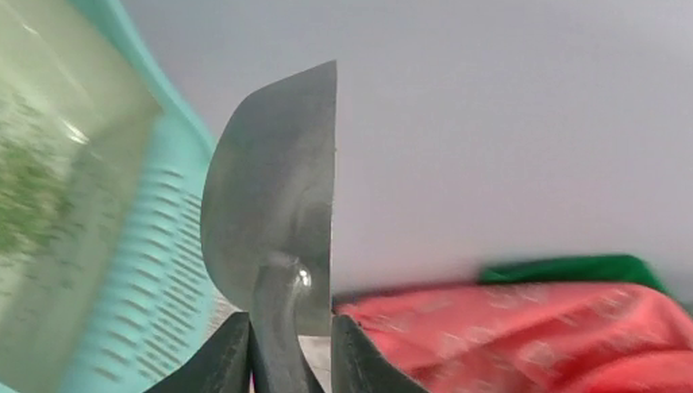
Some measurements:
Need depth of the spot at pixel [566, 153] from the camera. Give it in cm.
Approximately 59.2 cm.
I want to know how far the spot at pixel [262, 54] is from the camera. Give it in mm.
Approximately 507 mm.
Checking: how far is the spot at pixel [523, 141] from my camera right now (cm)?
Approximately 58.2 cm.
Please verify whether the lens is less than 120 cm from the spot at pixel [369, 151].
Yes.
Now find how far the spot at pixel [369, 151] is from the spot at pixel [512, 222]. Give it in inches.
Approximately 8.0 in.
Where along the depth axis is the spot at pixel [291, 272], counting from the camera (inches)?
Approximately 5.8 in.
